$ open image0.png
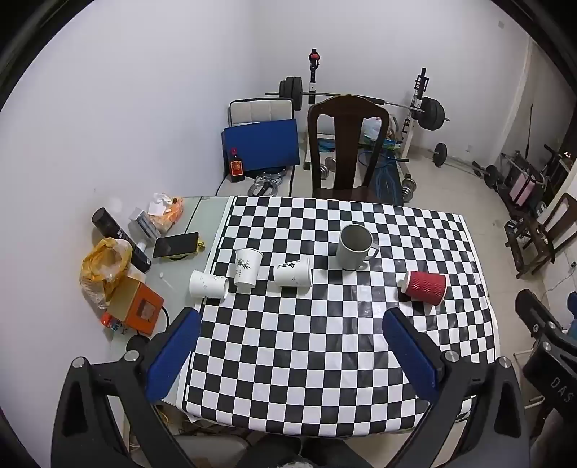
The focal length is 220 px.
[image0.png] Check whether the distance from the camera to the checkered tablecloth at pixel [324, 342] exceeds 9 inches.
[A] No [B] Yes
[B] Yes
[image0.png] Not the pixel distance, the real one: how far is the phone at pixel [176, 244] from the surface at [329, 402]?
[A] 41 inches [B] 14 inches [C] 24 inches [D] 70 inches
[C] 24 inches
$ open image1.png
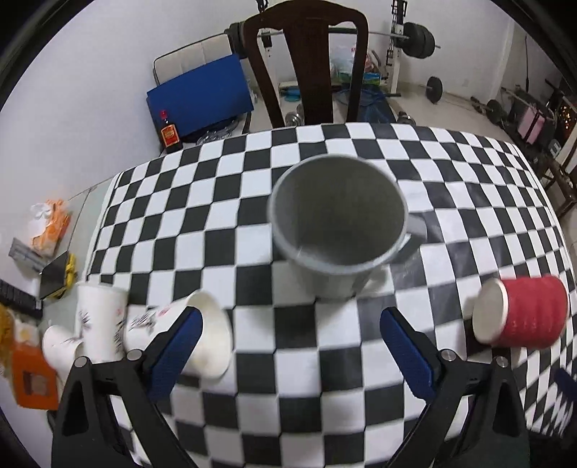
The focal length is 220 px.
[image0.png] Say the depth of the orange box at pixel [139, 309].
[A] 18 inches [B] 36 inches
[A] 18 inches
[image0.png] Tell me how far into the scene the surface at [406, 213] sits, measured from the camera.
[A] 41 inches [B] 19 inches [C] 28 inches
[C] 28 inches
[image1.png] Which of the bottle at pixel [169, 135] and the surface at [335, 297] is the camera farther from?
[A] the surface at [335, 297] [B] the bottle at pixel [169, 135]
[B] the bottle at pixel [169, 135]
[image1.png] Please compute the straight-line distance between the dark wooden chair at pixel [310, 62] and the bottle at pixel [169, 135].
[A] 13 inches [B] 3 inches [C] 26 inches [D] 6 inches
[C] 26 inches
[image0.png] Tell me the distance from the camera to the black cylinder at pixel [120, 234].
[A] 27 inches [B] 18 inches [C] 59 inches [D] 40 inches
[B] 18 inches
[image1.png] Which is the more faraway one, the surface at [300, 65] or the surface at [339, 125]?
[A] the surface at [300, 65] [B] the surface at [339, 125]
[A] the surface at [300, 65]
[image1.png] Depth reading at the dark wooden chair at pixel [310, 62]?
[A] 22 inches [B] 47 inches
[A] 22 inches
